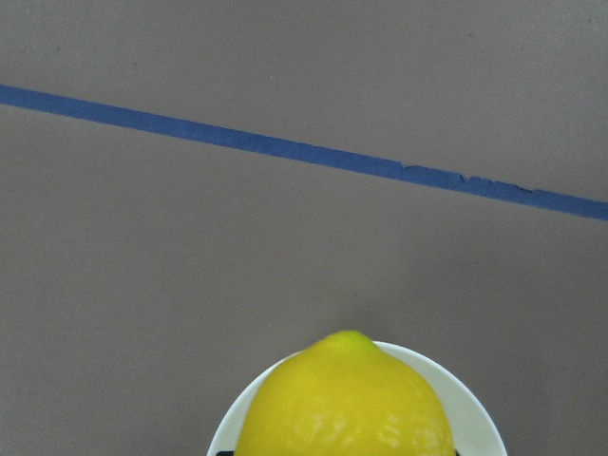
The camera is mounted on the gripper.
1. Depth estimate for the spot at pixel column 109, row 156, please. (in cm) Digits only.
23
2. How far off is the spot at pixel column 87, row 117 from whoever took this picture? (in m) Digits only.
0.23
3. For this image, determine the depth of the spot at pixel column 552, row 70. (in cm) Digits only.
24
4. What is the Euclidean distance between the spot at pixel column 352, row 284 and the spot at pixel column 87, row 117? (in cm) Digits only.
16
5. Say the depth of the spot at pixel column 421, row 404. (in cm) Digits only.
16
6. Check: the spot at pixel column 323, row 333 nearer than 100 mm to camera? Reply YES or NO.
NO
